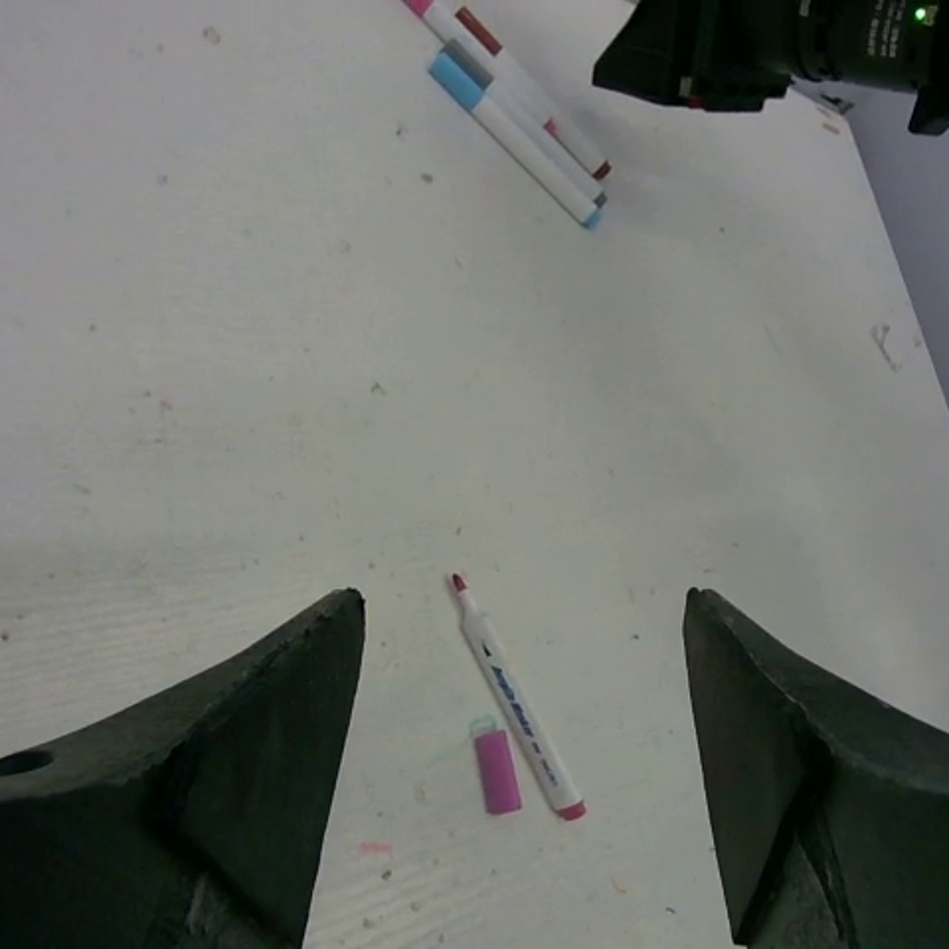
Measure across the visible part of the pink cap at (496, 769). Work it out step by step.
Actual size: about 3.1 cm
Endpoints: (490, 731), (505, 813)
Size in pixels = sqrt((505 - 490)^2 + (813 - 731)^2) = 83 px
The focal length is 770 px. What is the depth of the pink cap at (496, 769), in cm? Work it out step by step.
Distance from the camera = focal length * actual size / size in pixels = 770 * 3.1 / 83 = 28.8 cm
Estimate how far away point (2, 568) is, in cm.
22.6
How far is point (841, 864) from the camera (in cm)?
7.3
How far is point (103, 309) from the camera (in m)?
0.266
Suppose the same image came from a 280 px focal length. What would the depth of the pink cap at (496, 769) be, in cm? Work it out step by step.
Distance from the camera = focal length * actual size / size in pixels = 280 * 3.1 / 83 = 10.5 cm
